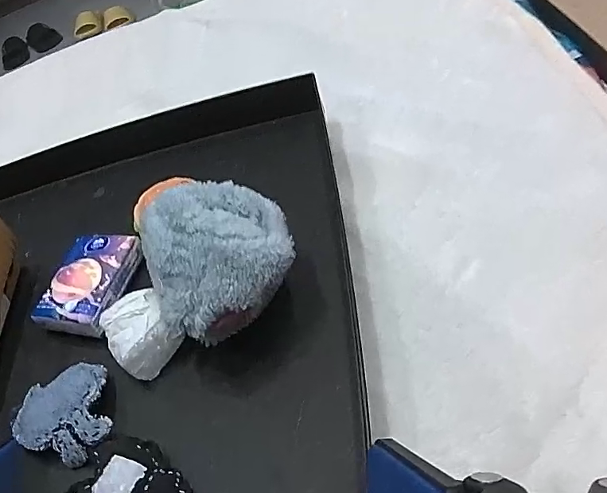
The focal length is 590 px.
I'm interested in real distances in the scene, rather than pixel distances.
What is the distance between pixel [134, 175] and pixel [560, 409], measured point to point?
14.2 inches
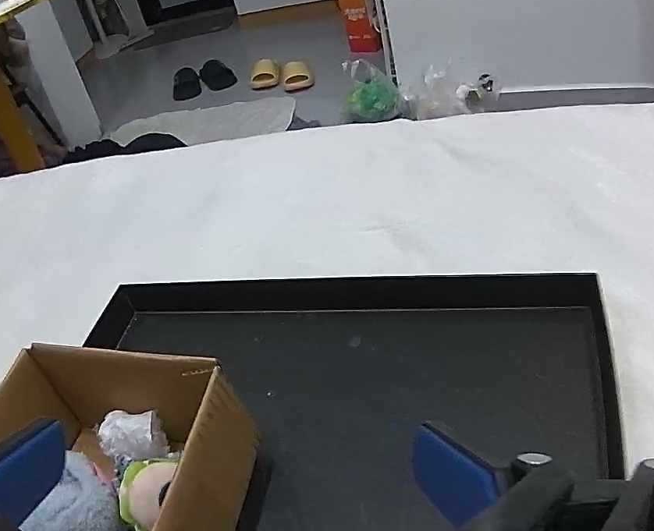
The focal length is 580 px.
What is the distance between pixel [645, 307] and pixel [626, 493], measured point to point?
16.4 inches
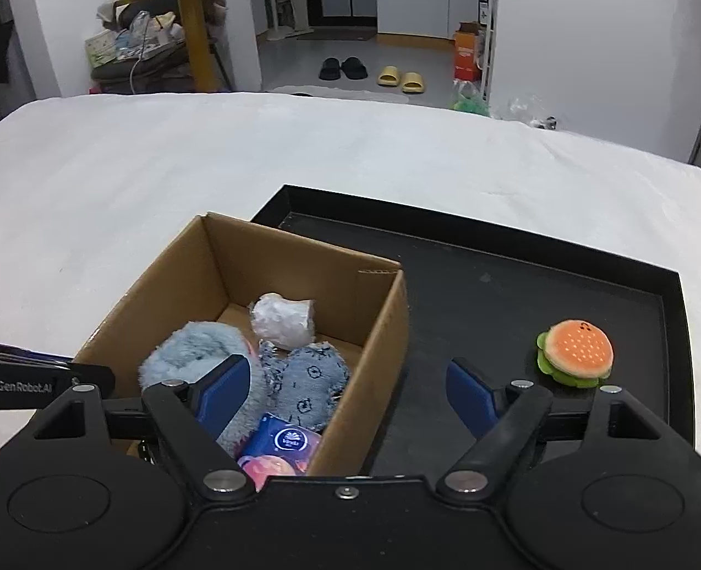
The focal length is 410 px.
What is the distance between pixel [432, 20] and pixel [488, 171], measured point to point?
93.6 inches
